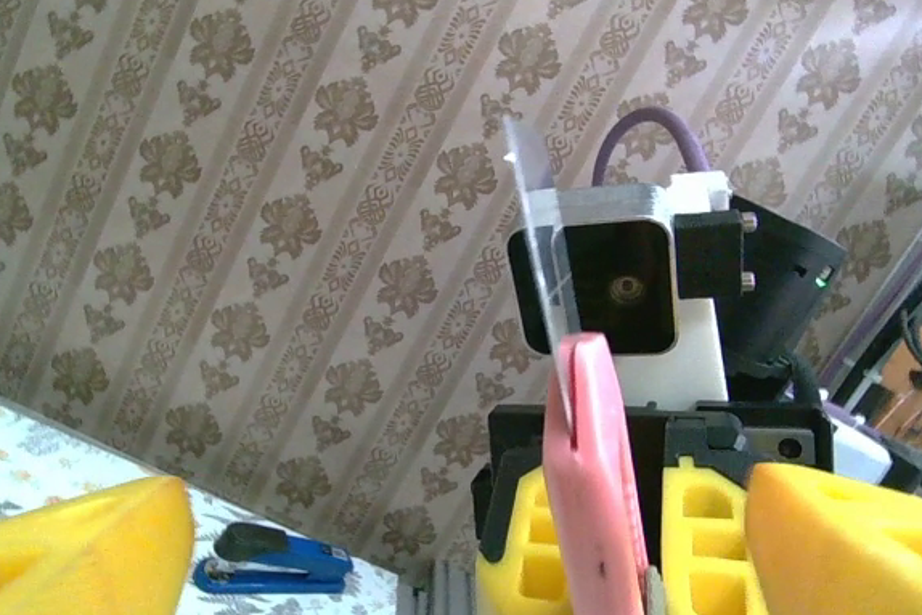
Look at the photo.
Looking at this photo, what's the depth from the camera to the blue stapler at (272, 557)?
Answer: About 57.9cm
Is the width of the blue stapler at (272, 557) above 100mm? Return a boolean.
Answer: False
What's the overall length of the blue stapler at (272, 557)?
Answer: About 14.1cm
